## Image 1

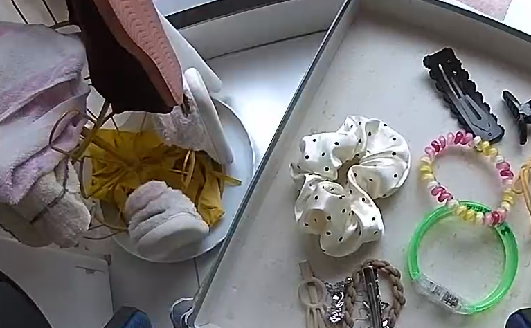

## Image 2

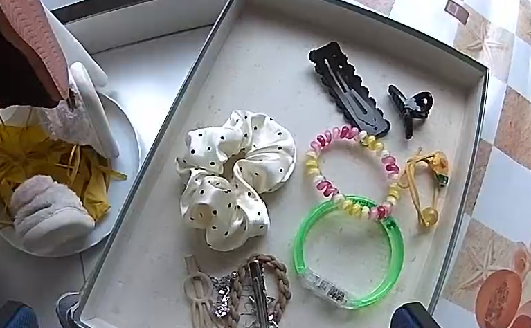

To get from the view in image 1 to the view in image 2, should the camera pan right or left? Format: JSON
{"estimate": "right"}
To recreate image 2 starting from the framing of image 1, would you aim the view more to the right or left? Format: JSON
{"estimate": "right"}
